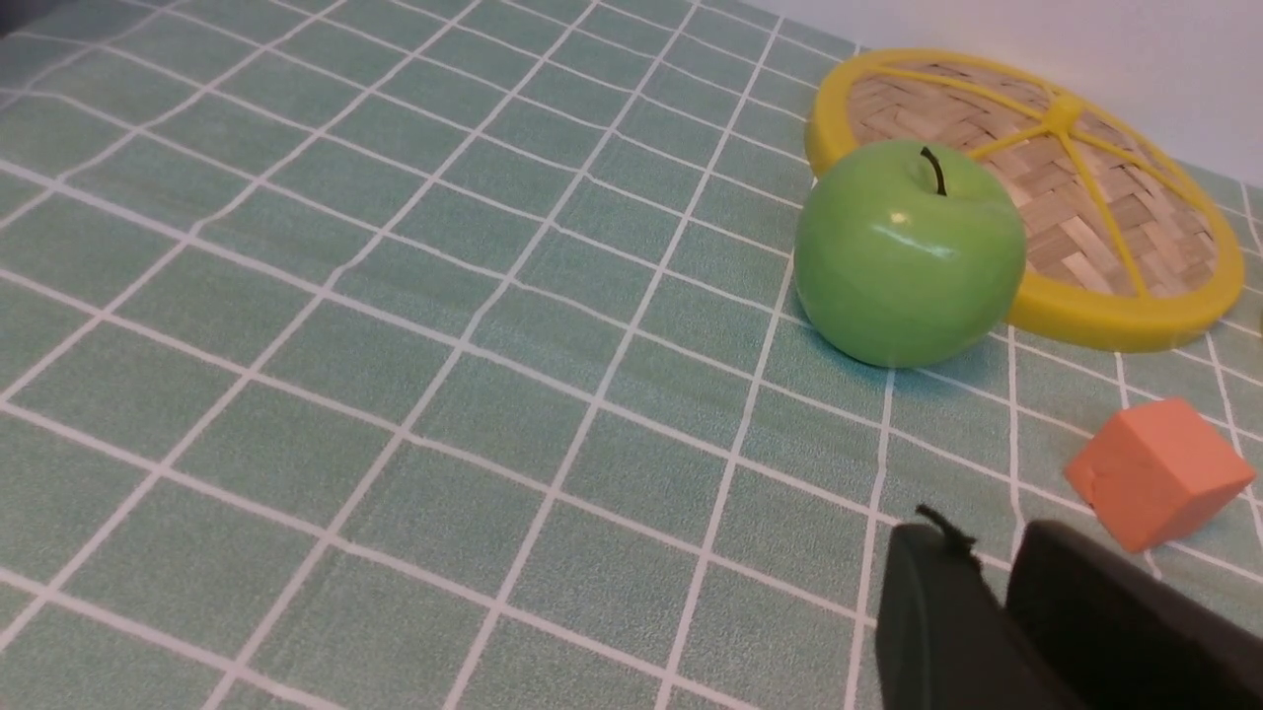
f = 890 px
the orange block at pixel <1155, 471> broader than 6.2 cm
=> no
